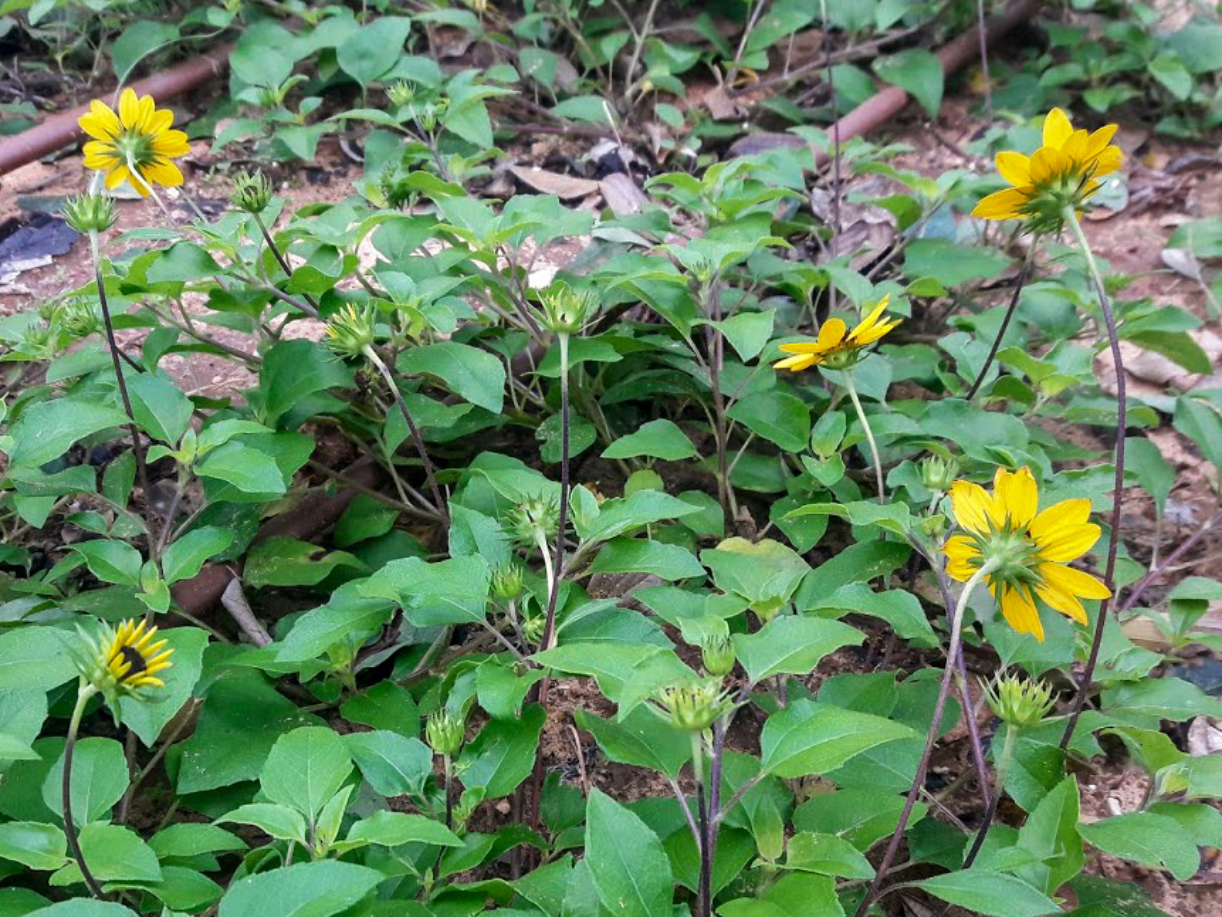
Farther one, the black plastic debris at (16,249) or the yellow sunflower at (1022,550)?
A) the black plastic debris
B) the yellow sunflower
A) the black plastic debris
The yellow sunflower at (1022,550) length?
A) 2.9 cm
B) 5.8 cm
B) 5.8 cm
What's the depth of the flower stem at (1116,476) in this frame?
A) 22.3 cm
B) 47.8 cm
B) 47.8 cm
